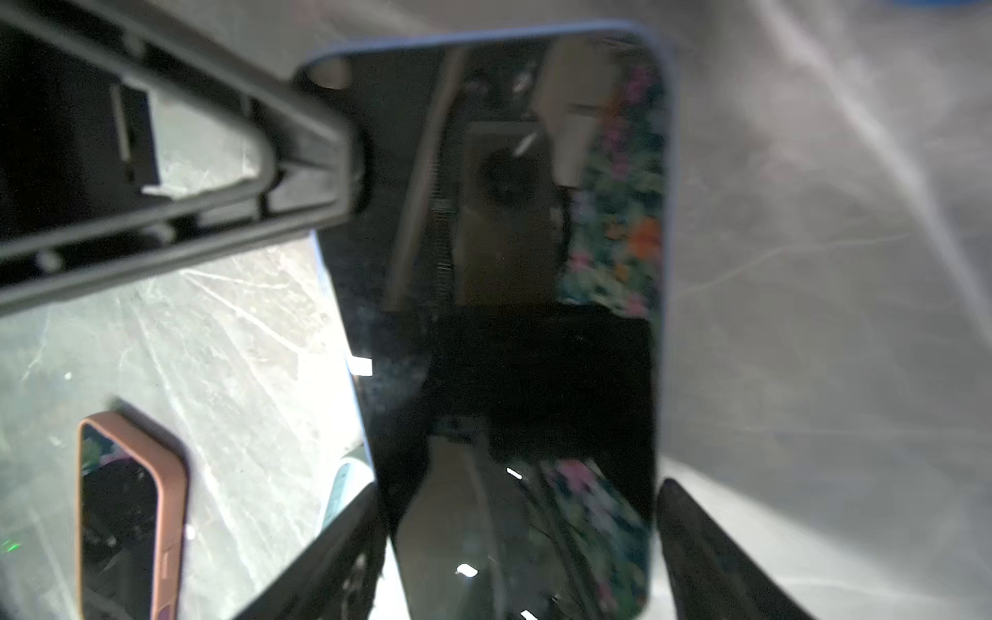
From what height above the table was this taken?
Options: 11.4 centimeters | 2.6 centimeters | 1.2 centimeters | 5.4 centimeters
11.4 centimeters
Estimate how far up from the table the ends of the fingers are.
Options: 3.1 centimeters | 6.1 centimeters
3.1 centimeters
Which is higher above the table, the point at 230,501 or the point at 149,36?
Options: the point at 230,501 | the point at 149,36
the point at 149,36
